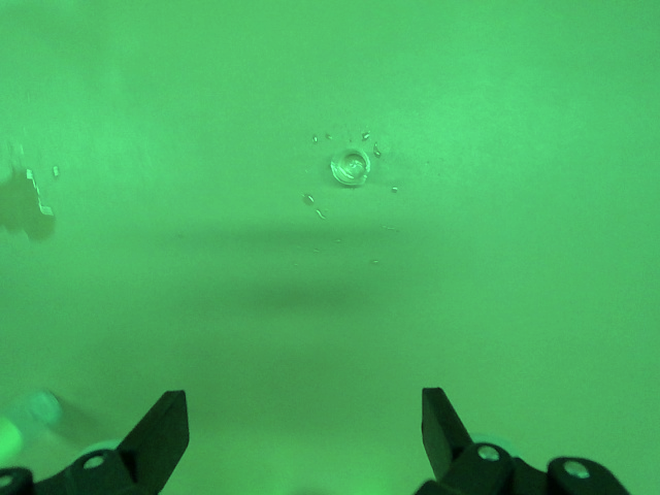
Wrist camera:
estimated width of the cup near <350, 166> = 6 cm.
